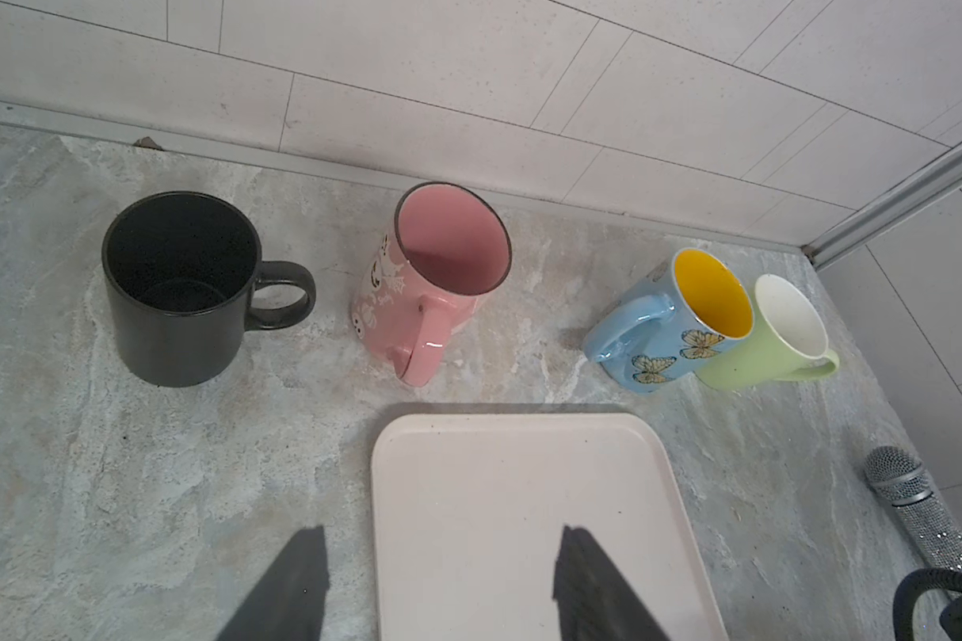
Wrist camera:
How much reach is still needed along the approach axis to get level with the black mug at (x=185, y=270)? I need it in millimetres. Answer in JSON. -> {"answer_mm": 256}
How much reach is still needed along the approach axis to get level with the beige tray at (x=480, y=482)? I need it in millimetres. Answer in JSON. -> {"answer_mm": 211}
How much reach is still needed along the approach axis to get level with the pink mug at (x=444, y=257)? I need it in millimetres. Answer in JSON. -> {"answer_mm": 302}
